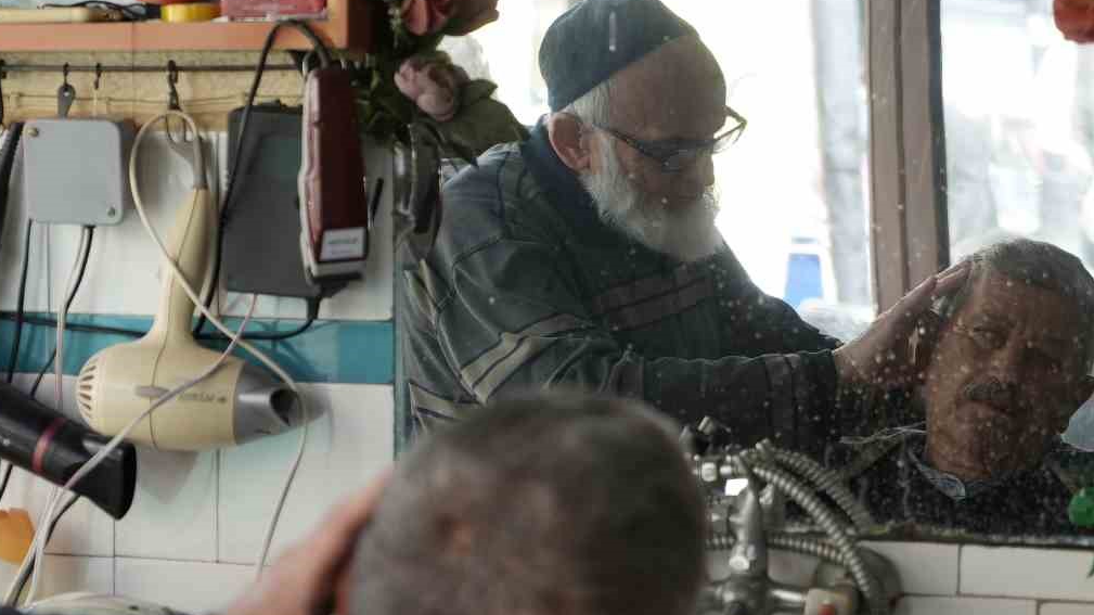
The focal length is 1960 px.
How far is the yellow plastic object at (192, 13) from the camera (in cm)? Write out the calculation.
Endpoints: (160, 14), (218, 11)
True span ≈ 6.4 cm
Span in pixels = √((218 - 160)² + (14 - 11)²) = 58 px
Depth = focal length × true span / span in pixels = 1960 × 6.4 / 58 = 216.3 cm
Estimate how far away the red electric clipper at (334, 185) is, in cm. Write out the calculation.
Endpoints: (326, 62), (337, 281)
True span ≈ 23.2 cm
Span in pixels = √((337 - 326)² + (281 - 62)²) = 219 px
Depth = focal length × true span / span in pixels = 1960 × 23.2 / 219 = 207.6 cm
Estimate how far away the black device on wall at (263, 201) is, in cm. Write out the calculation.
Endpoints: (270, 102), (269, 296)
True span ≈ 21.6 cm
Span in pixels = √((270 - 269)² + (296 - 102)²) = 194 px
Depth = focal length × true span / span in pixels = 1960 × 21.6 / 194 = 218.2 cm
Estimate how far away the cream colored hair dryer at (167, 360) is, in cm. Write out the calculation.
Endpoints: (188, 121), (297, 421)
True span ≈ 35.9 cm
Span in pixels = √((297 - 188)² + (421 - 121)²) = 319 px
Depth = focal length × true span / span in pixels = 1960 × 35.9 / 319 = 220.6 cm
